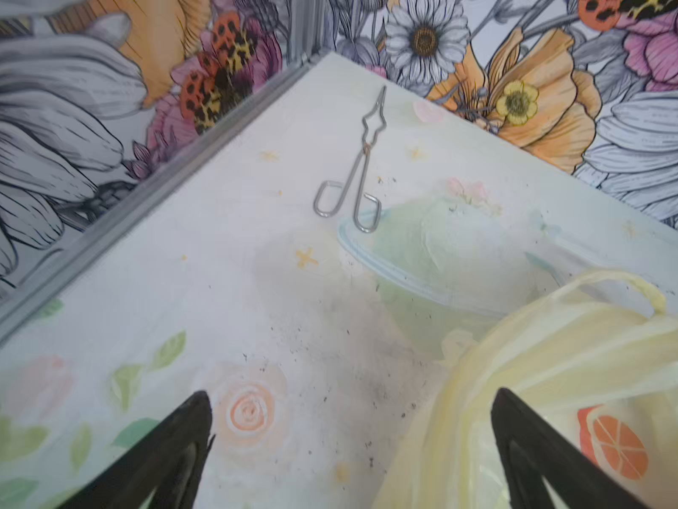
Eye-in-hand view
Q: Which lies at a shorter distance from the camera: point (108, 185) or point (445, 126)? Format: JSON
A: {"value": "point (108, 185)"}
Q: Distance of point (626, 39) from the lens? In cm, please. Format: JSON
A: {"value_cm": 31.5}
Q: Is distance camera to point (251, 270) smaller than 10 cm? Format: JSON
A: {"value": false}
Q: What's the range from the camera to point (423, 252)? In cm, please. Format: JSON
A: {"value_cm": 31.9}
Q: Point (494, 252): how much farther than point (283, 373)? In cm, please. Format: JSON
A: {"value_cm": 8.9}
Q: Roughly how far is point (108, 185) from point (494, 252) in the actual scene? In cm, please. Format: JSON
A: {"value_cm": 44.1}
